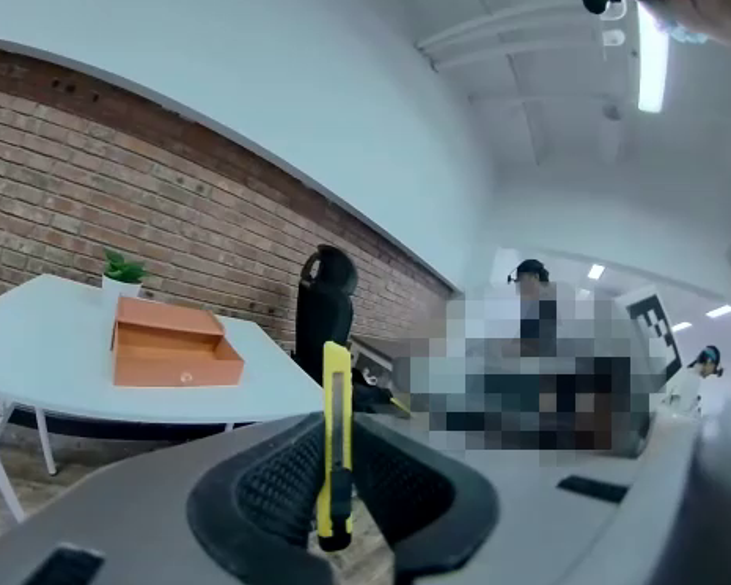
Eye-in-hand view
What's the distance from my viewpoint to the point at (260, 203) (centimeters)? Approximately 97.8 centimeters.
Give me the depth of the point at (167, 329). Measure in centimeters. Approximately 39.8 centimeters.
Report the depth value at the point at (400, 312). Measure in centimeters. Approximately 200.6 centimeters.
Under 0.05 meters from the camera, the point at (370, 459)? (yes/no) No.
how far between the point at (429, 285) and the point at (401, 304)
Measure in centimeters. Approximately 45.0 centimeters.
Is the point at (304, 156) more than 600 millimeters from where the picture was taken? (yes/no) Yes.
